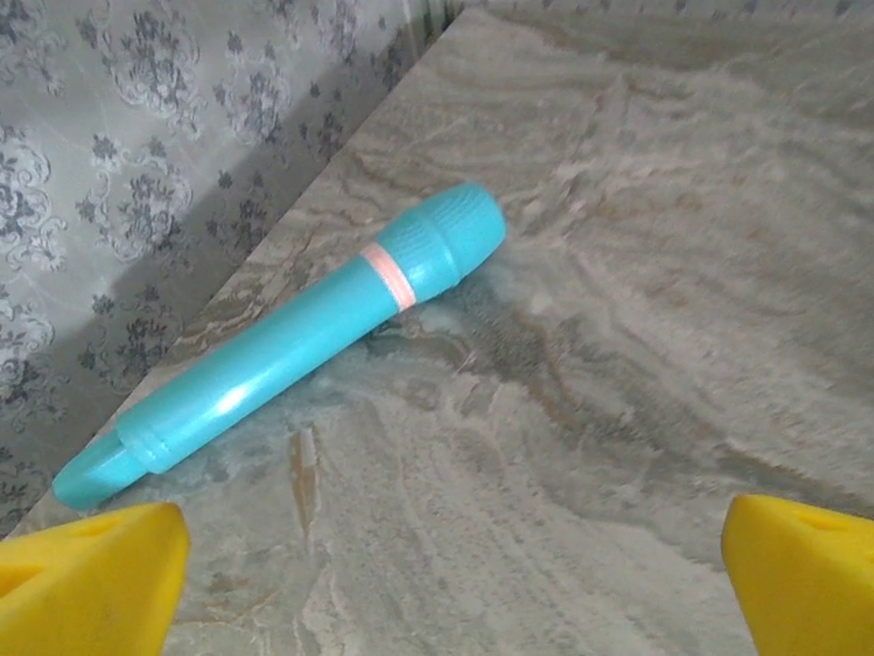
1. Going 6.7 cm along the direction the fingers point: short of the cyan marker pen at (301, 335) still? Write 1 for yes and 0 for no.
1
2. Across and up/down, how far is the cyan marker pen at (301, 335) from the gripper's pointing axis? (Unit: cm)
left by 7.0, down by 3.9
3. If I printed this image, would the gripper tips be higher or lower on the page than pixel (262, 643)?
higher
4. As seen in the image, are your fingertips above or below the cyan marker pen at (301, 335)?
below
